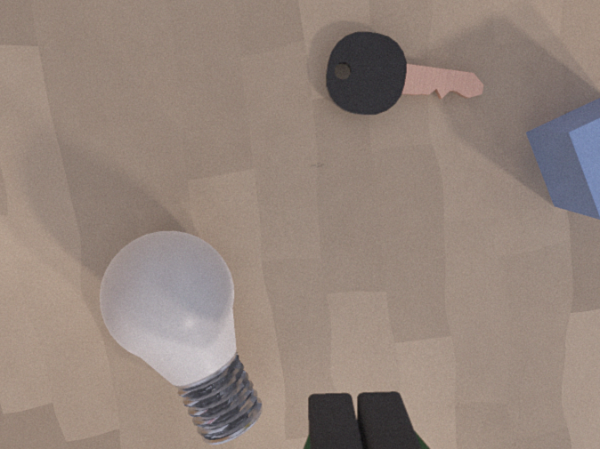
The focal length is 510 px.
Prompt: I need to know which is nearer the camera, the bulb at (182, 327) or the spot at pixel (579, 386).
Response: the bulb at (182, 327)

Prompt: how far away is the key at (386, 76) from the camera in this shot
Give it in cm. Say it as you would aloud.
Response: twelve centimetres

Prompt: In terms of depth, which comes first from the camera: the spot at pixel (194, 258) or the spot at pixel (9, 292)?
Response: the spot at pixel (194, 258)

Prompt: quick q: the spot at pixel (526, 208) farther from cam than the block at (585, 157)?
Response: yes

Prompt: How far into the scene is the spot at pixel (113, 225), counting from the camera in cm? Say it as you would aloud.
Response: thirteen centimetres

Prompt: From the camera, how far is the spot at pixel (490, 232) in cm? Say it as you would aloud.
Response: thirteen centimetres

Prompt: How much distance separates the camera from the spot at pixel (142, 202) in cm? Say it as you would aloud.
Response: thirteen centimetres

